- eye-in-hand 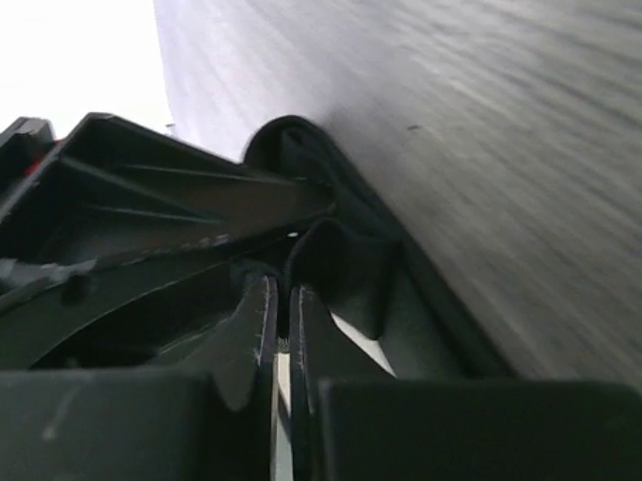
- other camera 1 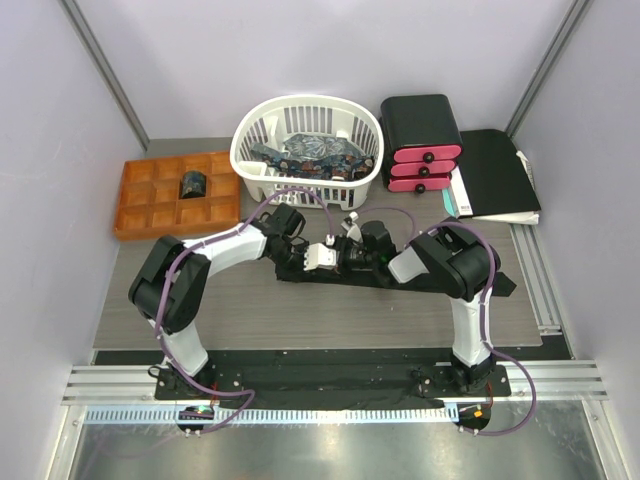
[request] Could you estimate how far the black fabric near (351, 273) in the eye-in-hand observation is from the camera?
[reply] about 15cm
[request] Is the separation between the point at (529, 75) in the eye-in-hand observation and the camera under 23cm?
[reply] yep
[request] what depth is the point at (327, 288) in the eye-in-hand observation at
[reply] about 15cm
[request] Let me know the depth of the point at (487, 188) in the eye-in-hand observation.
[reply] about 11cm
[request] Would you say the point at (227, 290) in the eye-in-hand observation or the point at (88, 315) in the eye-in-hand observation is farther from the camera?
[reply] the point at (227, 290) in the eye-in-hand observation
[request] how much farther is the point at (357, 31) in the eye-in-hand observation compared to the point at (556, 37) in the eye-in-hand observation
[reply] about 6cm
